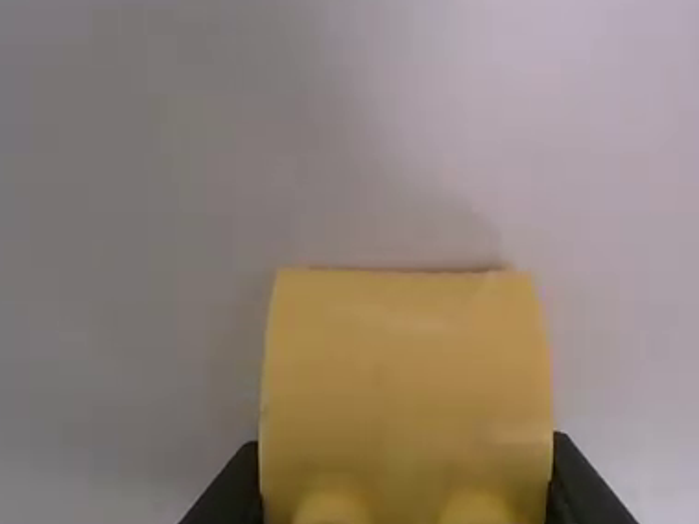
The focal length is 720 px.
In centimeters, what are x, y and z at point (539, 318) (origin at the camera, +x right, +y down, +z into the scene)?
(2.2, 0.7, 8.3)

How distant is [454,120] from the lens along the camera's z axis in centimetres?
8.8

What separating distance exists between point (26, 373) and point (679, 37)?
0.093 metres

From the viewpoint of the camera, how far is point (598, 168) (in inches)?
3.61

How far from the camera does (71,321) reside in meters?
0.094

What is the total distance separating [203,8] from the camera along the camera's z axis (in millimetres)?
82

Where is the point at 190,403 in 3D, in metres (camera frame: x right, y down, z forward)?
(-0.021, 0.019, 0.098)

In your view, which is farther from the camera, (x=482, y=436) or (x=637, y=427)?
(x=637, y=427)

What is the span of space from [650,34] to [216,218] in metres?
0.059

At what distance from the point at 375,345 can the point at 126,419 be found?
3.9 cm

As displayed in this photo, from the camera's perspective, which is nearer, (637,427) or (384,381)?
(384,381)

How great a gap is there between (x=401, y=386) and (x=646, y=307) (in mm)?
42

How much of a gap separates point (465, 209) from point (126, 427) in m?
0.053

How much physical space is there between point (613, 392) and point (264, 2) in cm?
7.1

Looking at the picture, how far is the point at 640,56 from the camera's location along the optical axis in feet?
0.286

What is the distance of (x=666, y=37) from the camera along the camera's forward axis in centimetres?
8.7

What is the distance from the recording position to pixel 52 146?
0.283ft

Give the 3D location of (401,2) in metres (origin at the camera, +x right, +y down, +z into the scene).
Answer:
(0.006, -0.031, 0.083)

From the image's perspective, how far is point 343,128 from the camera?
0.288 feet

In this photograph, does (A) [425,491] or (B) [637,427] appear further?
(B) [637,427]

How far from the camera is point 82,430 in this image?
99 millimetres
